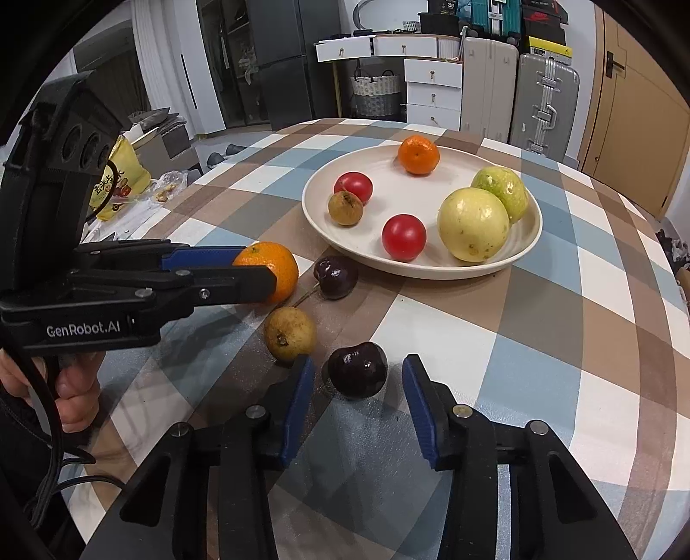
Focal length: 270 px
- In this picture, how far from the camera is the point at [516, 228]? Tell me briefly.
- Maybe 22.3 centimetres.
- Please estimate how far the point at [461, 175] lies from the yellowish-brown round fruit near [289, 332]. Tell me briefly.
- Somewhere around 28.4 centimetres.
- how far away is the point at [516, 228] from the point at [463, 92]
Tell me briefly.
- Around 196.6 centimetres.
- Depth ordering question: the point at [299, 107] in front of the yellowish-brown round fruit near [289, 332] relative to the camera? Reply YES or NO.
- NO
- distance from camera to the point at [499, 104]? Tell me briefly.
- Its depth is about 133.0 centimetres.
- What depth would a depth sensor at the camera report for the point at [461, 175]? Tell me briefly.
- Depth: 29.4 centimetres.
